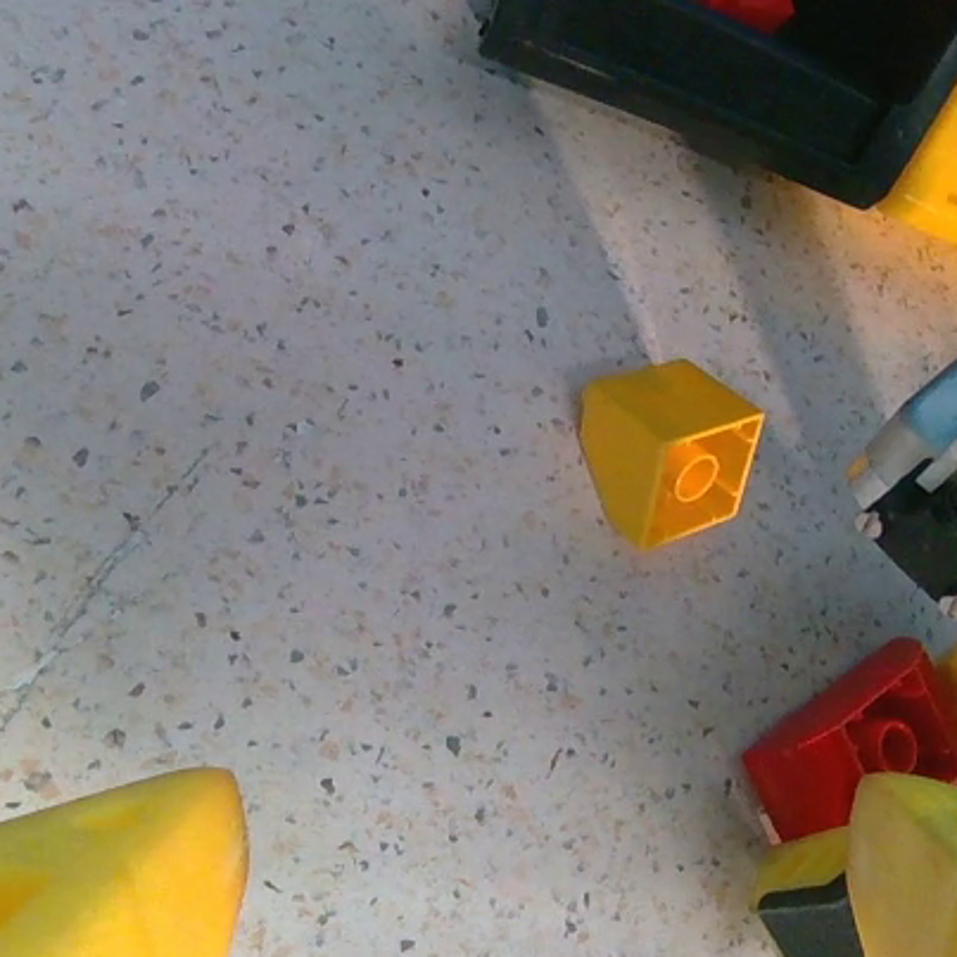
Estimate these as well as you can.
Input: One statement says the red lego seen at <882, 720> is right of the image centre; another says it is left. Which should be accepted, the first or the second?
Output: The first.
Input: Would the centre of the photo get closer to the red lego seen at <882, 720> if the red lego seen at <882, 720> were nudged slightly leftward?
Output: Yes.
